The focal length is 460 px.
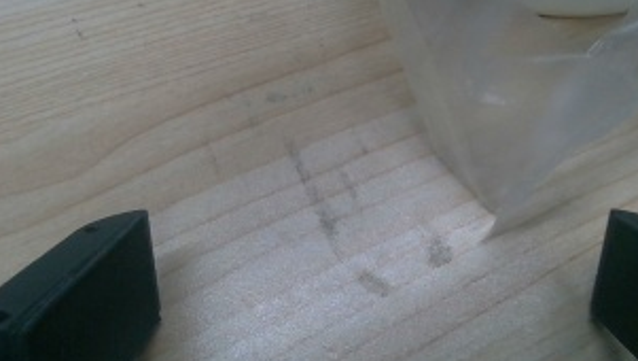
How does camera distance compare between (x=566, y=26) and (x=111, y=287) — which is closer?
(x=111, y=287)

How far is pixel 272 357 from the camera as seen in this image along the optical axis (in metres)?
0.096

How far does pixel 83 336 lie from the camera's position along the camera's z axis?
0.212 ft

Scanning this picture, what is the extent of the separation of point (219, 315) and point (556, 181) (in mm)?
88

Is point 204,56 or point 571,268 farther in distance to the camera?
point 204,56

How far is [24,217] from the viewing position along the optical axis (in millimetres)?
110

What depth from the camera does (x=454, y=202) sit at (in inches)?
4.43

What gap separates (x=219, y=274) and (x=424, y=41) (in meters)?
0.087

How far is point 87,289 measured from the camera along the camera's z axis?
0.066m

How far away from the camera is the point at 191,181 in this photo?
0.376ft

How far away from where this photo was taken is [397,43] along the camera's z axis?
5.30 inches

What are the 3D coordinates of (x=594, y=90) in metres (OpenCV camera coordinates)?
(0.074, -0.024, 0.124)

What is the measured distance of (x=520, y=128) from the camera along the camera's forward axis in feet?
0.395

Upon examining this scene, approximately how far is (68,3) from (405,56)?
0.332 feet

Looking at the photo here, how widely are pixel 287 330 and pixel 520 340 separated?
51 mm

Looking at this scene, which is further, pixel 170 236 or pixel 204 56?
pixel 204 56

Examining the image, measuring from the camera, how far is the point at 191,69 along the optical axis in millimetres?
130

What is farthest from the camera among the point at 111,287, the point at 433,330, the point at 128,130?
the point at 128,130

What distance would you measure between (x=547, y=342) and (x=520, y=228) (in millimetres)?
27

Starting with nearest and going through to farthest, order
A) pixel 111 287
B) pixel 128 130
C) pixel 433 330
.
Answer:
pixel 111 287 → pixel 433 330 → pixel 128 130

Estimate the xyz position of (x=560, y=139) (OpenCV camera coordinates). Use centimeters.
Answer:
(6.3, -1.1, 11.9)

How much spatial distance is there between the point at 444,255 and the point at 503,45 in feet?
0.213

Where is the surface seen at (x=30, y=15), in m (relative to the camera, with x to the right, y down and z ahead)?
(-0.085, -0.048, 0.138)
